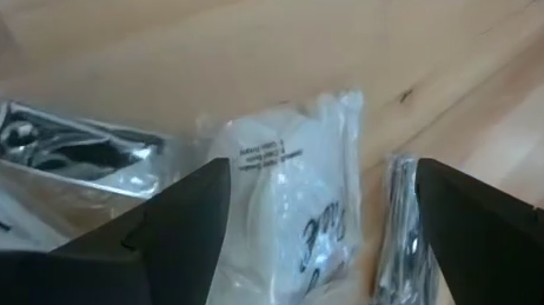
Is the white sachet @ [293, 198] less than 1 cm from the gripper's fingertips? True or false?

False

